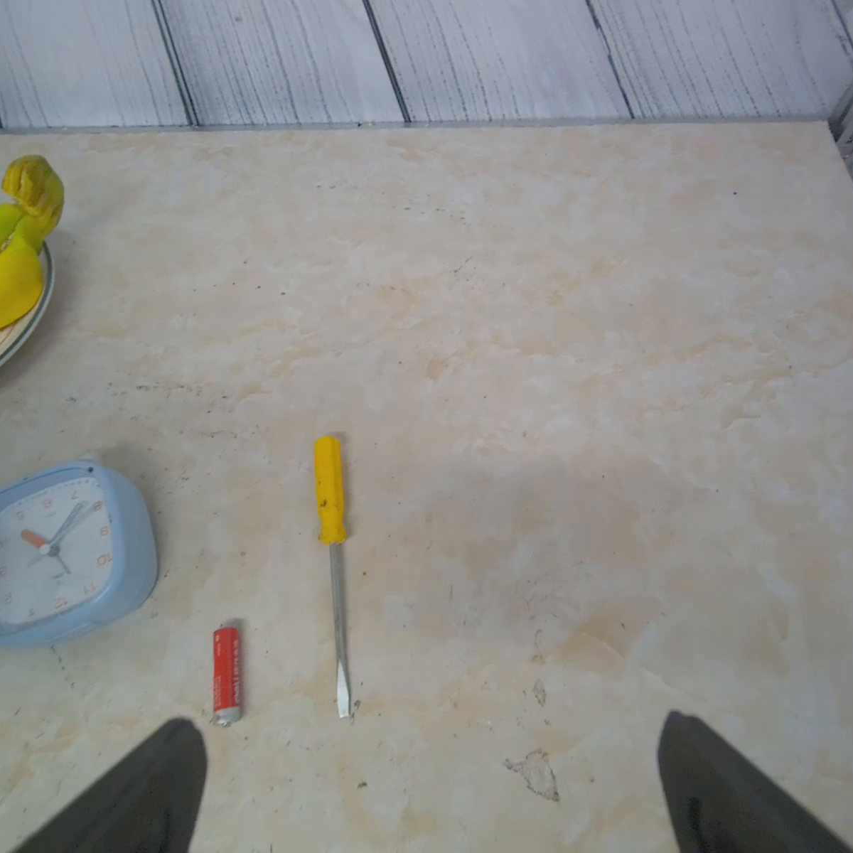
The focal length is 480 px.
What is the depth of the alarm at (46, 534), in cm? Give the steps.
True span ≈ 9.5 cm
Endpoints: (27, 476), (80, 634)
Span in the image = sqrt((80 - 27)^2 + (634 - 476)^2) = 167 px
Depth = focal length * true span / span in the image = 480 * 9.5 / 167 = 27.3 cm
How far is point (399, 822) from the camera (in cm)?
24.3
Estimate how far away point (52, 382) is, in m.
0.365
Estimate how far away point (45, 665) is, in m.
0.282
